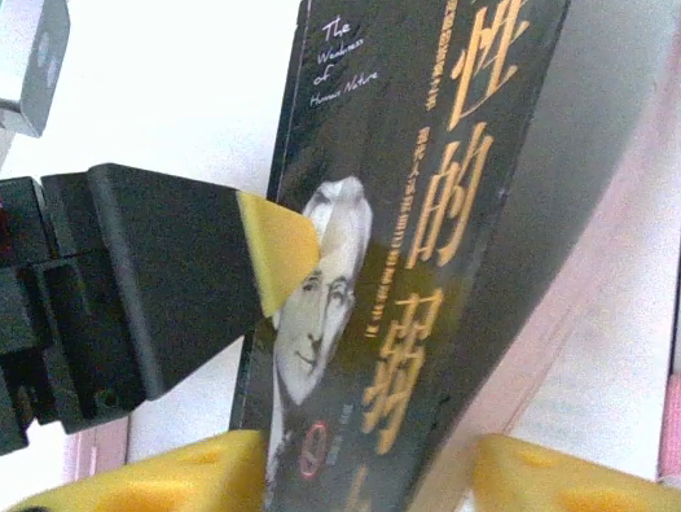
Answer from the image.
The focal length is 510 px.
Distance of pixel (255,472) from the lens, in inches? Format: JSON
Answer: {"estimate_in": 3.0}
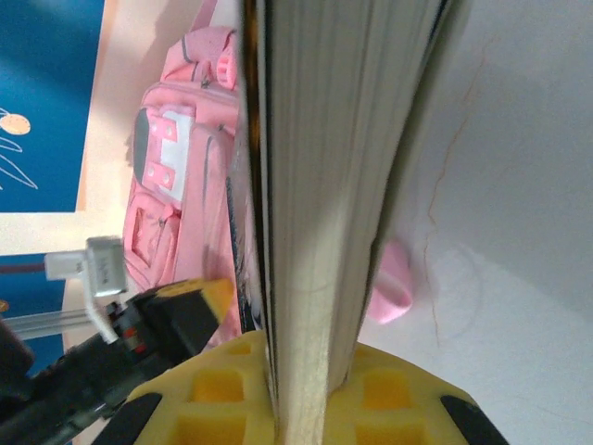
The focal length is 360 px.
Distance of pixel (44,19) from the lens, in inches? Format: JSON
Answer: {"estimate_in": 16.9}
